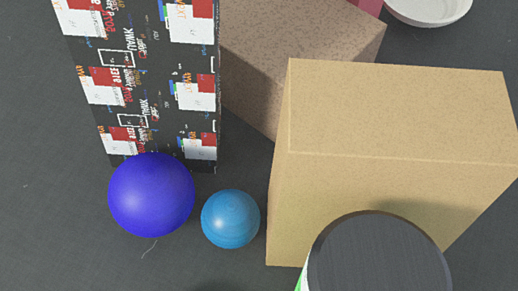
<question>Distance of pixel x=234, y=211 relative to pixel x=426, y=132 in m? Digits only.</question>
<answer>0.141</answer>
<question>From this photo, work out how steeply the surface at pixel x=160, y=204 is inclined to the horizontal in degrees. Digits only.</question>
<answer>43</answer>
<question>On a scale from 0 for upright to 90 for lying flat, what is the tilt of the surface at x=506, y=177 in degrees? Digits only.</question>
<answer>0</answer>
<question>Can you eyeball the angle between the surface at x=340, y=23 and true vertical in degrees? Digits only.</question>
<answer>90</answer>
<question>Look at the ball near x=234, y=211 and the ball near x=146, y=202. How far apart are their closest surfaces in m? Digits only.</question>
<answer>0.006</answer>
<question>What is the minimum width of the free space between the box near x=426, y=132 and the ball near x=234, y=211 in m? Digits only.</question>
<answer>0.006</answer>
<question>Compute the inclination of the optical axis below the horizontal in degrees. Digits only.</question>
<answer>58</answer>
